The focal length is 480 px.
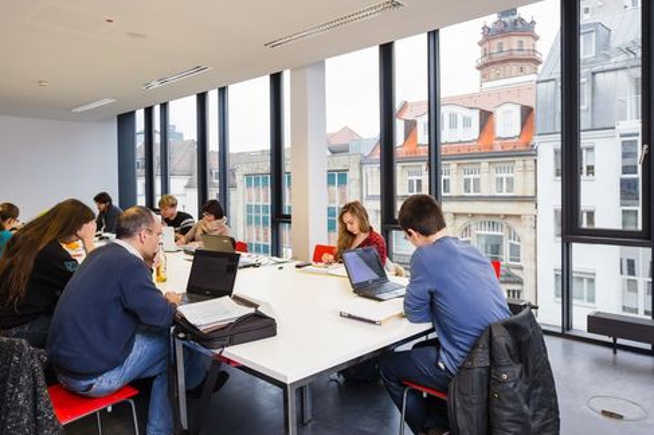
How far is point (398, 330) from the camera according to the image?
218 centimetres

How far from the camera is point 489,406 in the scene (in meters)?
1.84

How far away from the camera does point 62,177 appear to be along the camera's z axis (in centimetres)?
909

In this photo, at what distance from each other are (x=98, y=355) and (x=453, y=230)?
358cm

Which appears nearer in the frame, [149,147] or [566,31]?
[566,31]

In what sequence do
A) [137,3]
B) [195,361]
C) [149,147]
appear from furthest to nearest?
1. [149,147]
2. [137,3]
3. [195,361]

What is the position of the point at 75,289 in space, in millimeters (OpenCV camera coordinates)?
(-1065, 299, 2053)

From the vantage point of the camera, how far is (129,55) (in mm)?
4970

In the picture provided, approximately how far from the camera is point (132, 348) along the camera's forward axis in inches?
87.6

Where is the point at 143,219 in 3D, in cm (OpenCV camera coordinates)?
(-88, 0, 230)

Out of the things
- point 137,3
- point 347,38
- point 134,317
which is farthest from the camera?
point 347,38

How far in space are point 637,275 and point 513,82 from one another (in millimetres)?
1919

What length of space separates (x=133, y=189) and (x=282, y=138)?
4666mm

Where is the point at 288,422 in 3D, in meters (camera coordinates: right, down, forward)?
(-0.14, 0.72, 1.74)

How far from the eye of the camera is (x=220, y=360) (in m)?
1.98

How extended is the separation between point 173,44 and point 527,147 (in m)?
3.50

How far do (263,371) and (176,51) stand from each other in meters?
4.04

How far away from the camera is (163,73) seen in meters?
5.76

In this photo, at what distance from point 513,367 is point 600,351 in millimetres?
2541

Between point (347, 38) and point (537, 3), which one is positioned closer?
point (537, 3)

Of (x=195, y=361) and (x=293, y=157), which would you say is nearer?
(x=195, y=361)

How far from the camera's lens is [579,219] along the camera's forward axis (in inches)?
159

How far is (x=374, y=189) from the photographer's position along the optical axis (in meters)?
5.38
